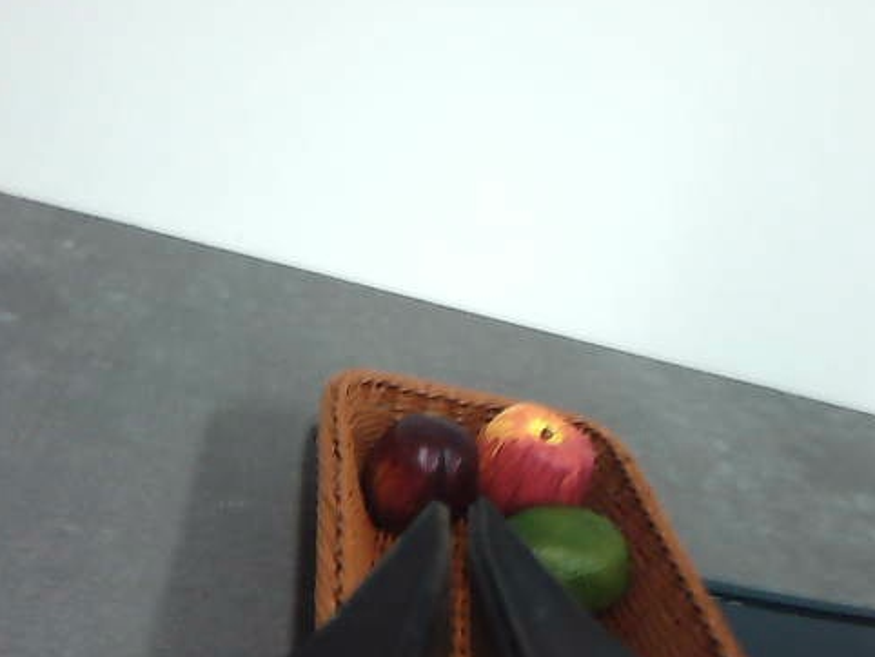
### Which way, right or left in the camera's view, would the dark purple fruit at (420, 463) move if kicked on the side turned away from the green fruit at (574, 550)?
right

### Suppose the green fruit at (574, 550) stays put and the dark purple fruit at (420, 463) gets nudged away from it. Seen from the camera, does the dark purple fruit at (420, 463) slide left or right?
left

